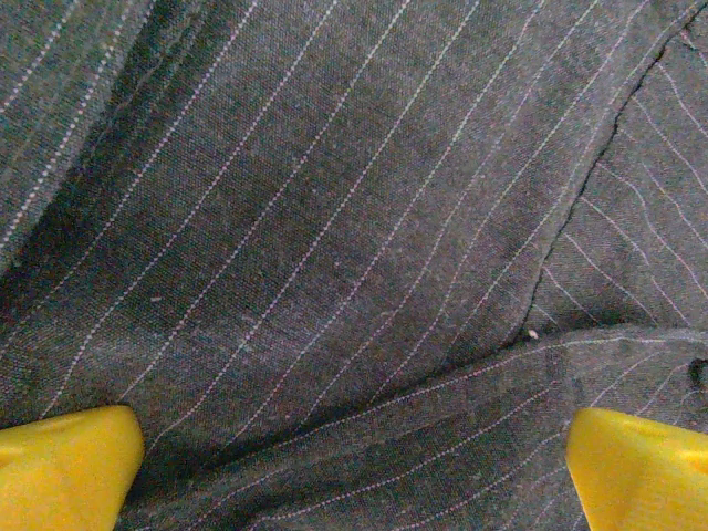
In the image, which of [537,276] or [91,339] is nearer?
[91,339]

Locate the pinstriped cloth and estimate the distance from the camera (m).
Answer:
(332, 221), 0.099 m

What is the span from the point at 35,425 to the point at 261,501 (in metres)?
0.050

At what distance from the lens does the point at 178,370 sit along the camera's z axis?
9.2 centimetres

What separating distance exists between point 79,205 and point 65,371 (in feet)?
0.108

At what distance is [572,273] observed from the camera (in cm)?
12.4

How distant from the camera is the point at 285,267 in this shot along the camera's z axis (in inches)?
3.81

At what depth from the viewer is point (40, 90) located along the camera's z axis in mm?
75

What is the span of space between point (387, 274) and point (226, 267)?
0.037m

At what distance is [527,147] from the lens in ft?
0.378

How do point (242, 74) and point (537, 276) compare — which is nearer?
point (242, 74)

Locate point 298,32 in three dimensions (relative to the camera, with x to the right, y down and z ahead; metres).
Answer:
(-0.010, -0.050, 0.091)

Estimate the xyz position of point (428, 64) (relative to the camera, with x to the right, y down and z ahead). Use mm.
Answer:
(19, -48, 101)

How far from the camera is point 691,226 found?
0.139 m

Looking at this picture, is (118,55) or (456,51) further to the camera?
(456,51)

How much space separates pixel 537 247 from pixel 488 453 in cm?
5.8

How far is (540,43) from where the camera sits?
11.1 cm

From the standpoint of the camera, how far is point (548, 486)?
0.123 meters
